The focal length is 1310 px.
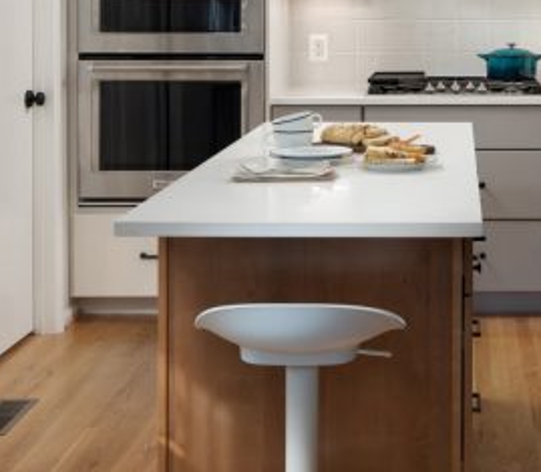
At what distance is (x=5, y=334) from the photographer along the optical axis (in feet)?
17.0

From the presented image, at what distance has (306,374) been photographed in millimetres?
2358

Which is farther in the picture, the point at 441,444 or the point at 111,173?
the point at 111,173

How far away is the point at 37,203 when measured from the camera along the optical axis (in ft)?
18.0

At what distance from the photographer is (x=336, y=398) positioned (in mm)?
2814

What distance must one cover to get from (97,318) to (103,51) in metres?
1.17

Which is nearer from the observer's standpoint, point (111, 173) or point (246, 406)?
point (246, 406)

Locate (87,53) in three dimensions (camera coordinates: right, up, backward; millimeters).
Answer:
(-772, 773, -5552)

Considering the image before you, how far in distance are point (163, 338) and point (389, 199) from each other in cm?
57

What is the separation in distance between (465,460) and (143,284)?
120 inches

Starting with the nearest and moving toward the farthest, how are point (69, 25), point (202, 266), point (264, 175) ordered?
point (202, 266)
point (264, 175)
point (69, 25)

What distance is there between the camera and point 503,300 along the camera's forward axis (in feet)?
18.8

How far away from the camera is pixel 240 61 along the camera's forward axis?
5.51m

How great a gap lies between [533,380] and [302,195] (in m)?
2.00

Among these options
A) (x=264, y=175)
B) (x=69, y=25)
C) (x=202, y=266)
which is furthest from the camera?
(x=69, y=25)

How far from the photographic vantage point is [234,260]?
9.09 ft

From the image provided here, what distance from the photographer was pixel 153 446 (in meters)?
3.99

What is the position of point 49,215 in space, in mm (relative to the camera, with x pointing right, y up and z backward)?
(-911, 85, -5486)

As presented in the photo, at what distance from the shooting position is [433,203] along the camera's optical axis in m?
2.81

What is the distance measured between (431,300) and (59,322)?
306 centimetres

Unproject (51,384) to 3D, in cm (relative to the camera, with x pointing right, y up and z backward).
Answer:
(-78, -53, -476)

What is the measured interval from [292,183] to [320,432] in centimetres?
68

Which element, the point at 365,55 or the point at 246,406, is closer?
the point at 246,406
